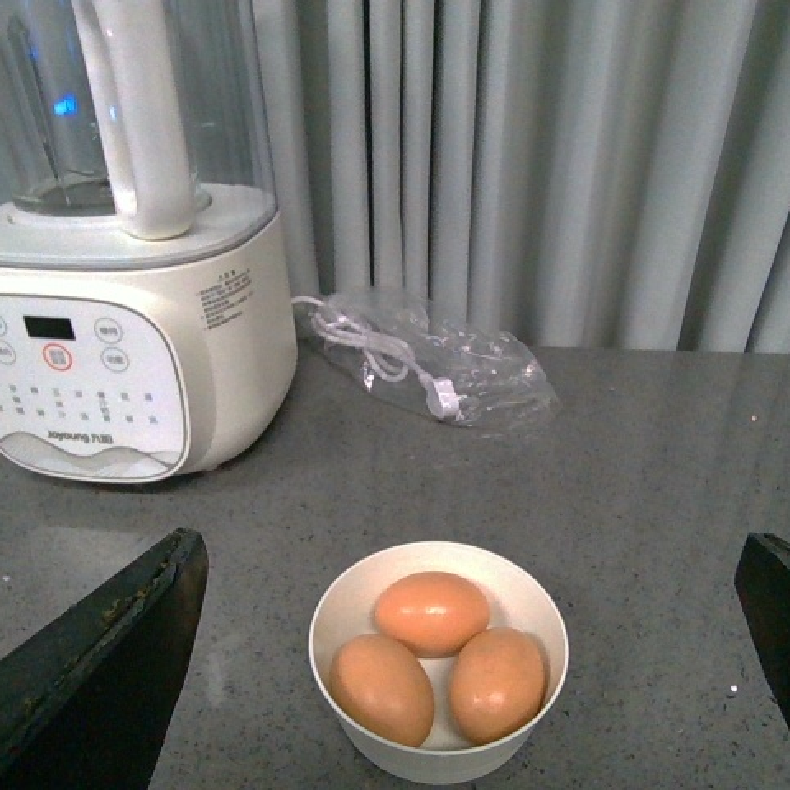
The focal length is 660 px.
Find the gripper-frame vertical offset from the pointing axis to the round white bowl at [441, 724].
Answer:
21.0 centimeters down
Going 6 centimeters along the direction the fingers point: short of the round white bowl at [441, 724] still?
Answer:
yes
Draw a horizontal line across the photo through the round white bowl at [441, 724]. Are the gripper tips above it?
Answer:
yes
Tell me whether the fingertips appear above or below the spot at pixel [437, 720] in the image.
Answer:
above
